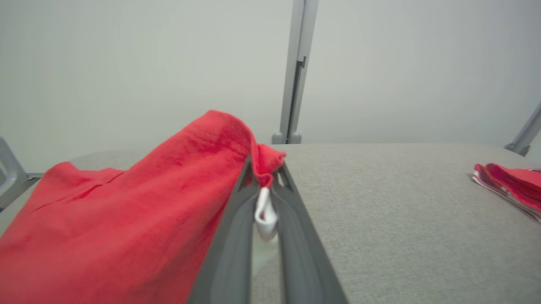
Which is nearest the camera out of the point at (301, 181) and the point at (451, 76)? the point at (301, 181)
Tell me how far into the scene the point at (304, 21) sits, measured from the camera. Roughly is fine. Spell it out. fifty-eight centimetres
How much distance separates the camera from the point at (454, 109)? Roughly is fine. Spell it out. seventy-seven centimetres
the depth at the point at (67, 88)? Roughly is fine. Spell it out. fifty-nine centimetres
